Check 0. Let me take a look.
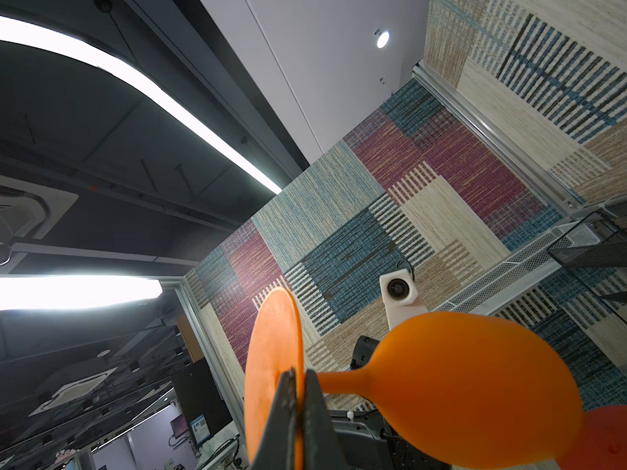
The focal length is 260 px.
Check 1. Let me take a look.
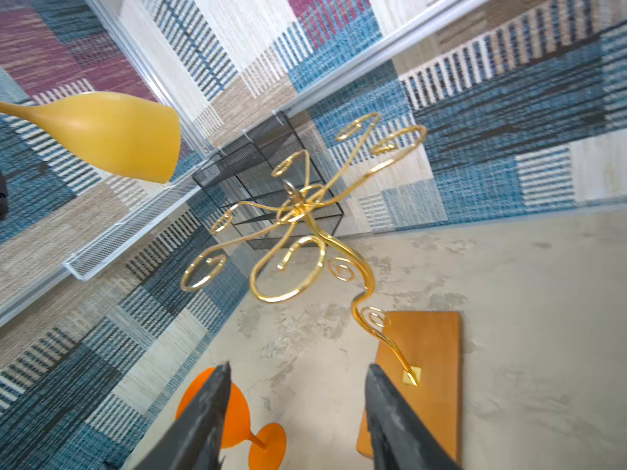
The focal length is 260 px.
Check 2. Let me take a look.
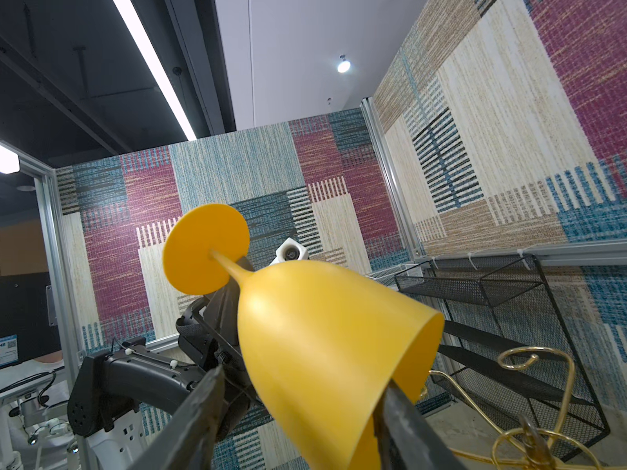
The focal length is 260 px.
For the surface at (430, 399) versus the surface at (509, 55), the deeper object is the surface at (430, 399).
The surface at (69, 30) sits 6.9ft from the camera.
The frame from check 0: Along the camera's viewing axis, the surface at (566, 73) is 1.6ft out.
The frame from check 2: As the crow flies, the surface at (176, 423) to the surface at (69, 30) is 10.9ft.
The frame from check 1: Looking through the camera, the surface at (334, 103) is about 2.0ft away.
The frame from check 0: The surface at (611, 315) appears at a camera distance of 2.1ft.
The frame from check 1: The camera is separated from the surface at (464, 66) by 1.5ft.
